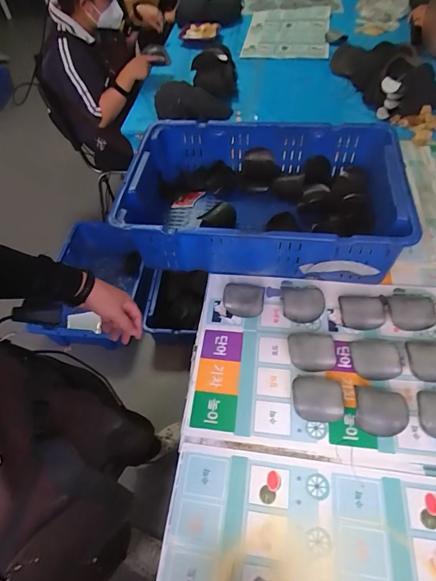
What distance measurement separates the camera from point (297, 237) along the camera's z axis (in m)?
0.759

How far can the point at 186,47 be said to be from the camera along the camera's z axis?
177.6 cm

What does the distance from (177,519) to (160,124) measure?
987 mm

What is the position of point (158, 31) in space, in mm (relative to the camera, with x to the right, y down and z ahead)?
(-303, -1323, 1854)

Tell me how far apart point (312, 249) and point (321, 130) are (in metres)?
0.427

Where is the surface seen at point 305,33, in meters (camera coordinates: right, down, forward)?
(0.511, -1.513, 2.135)

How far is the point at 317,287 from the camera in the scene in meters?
0.853

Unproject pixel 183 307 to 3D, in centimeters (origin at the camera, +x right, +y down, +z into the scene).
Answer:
(-14.8, 7.5, 157.9)

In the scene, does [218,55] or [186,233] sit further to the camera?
[218,55]

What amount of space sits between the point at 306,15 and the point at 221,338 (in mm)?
2183

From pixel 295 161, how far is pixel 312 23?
1.438 meters

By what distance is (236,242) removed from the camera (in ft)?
2.625

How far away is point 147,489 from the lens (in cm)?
132.0

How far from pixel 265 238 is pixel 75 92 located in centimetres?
128.5

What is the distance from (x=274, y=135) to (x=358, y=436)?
0.820 m

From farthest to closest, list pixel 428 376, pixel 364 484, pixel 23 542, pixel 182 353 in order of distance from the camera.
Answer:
1. pixel 182 353
2. pixel 428 376
3. pixel 364 484
4. pixel 23 542

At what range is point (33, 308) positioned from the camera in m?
0.578

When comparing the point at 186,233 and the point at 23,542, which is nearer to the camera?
the point at 23,542

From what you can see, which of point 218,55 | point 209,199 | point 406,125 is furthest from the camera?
point 218,55

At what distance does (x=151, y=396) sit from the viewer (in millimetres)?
1538

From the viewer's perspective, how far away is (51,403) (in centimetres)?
42.8

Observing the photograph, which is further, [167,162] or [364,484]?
[167,162]

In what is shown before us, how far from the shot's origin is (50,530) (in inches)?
15.80
